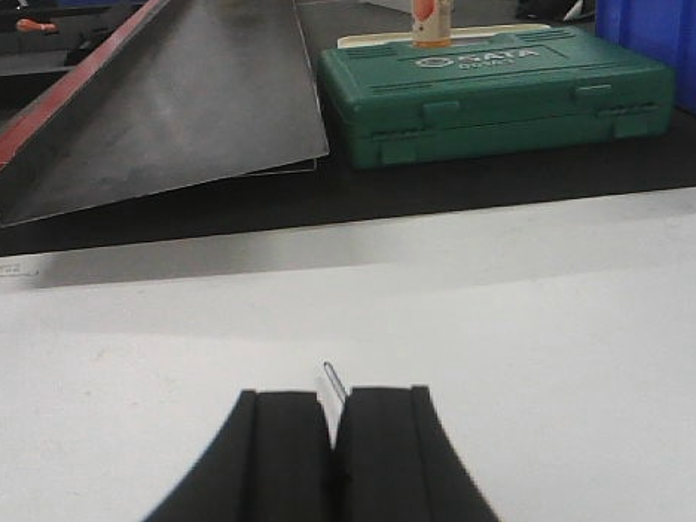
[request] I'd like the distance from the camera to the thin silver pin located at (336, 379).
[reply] approximately 48.7 cm
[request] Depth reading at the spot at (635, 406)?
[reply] approximately 45.5 cm
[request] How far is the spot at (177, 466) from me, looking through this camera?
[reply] approximately 42.6 cm
